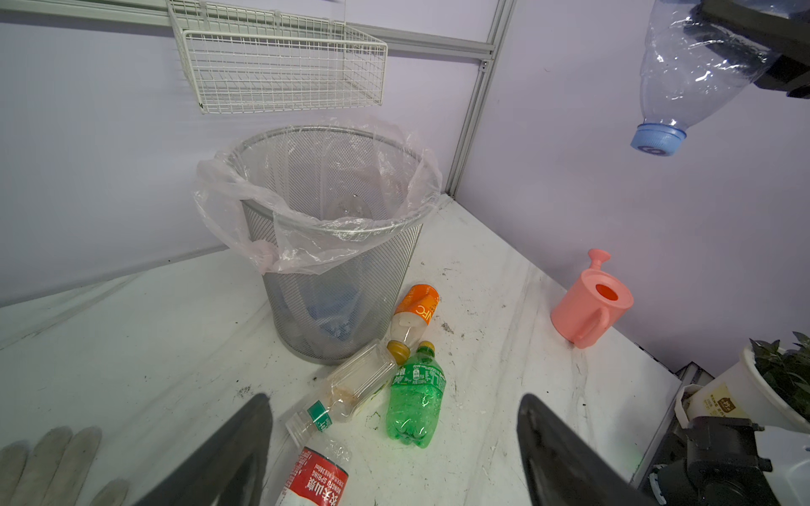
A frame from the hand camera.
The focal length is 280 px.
### Where's the green bottle relative to the claw, left or right?
A. left
B. right
B. right

### What's the along-axis gap between the gripper tips and the green bottle?
A. 41.8 cm
B. 22.4 cm
B. 22.4 cm

